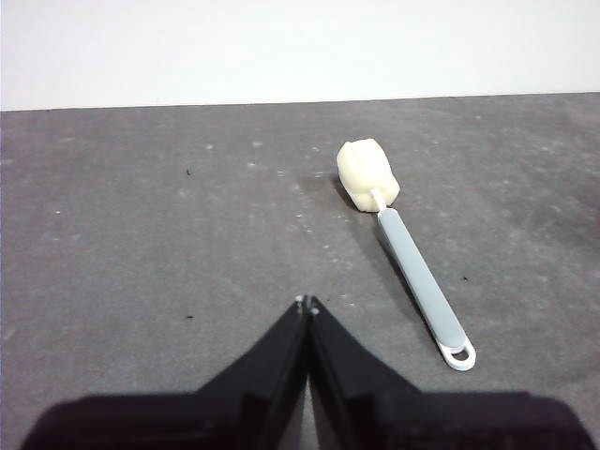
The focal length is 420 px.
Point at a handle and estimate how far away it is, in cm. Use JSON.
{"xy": [453, 341], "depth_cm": 27.7}
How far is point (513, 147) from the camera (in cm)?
62.0
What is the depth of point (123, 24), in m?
0.634
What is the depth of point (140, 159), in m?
0.527
